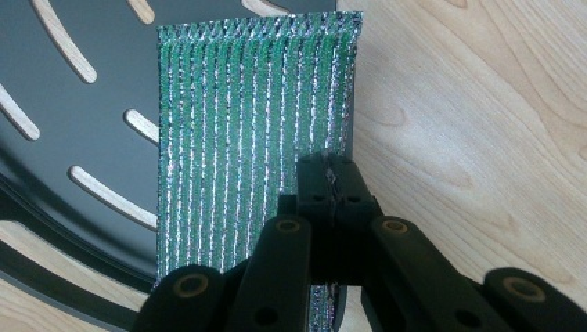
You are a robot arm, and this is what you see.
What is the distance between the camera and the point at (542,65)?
approx. 6.1 in
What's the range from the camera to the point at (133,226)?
approx. 6.1 in
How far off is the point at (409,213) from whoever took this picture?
approx. 6.4 in
